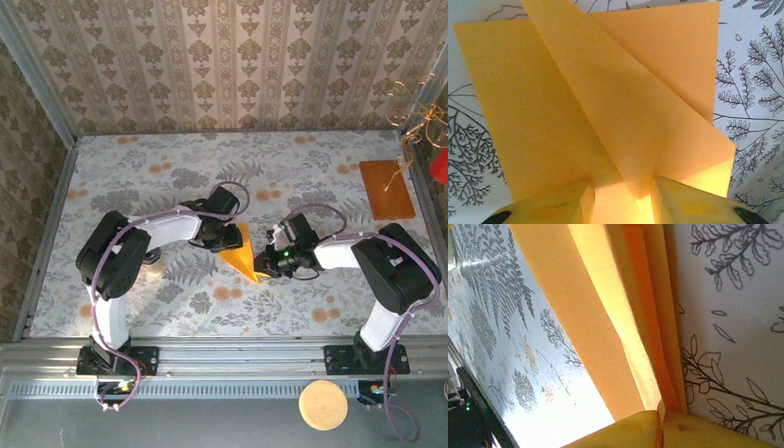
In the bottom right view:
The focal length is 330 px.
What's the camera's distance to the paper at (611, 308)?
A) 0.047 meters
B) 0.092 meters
B) 0.092 meters
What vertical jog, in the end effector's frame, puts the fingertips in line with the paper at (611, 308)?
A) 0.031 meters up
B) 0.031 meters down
A) 0.031 meters up
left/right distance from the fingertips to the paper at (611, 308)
0.013 meters left
